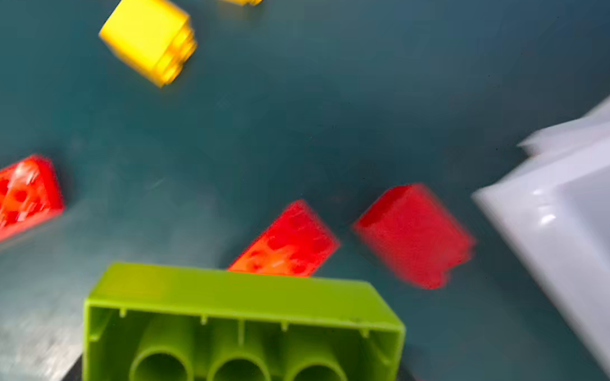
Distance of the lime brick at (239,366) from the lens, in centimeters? 9.4 centimetres
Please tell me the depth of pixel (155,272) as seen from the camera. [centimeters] 9.3 centimetres
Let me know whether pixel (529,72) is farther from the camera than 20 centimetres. yes
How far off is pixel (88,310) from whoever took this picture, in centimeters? 7.7 centimetres
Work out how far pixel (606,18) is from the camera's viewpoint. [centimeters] 27.7 centimetres
